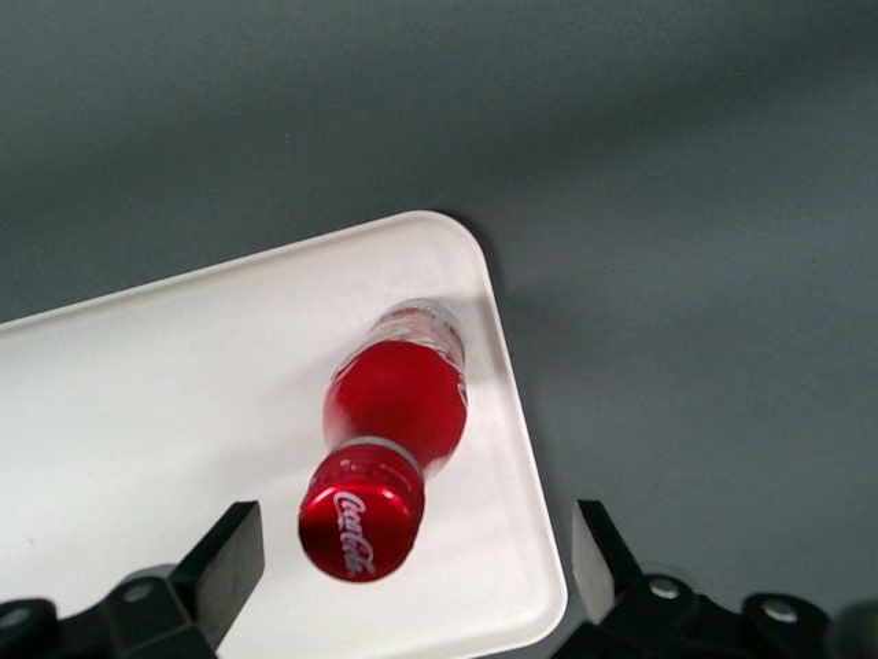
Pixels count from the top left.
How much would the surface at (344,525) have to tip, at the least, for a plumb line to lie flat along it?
roughly 84 degrees
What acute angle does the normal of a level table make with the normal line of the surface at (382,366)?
roughly 65 degrees
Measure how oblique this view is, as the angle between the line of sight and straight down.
roughly 10 degrees
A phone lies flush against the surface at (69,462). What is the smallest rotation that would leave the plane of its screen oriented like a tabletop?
roughly 0 degrees
